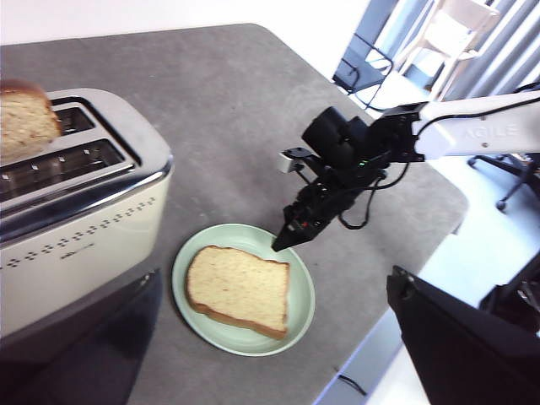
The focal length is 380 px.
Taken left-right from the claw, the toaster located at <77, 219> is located seventeen centimetres left.
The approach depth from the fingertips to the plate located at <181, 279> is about thirty-three centimetres.
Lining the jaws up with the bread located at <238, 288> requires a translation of five centimetres left and twenty-two centimetres down.
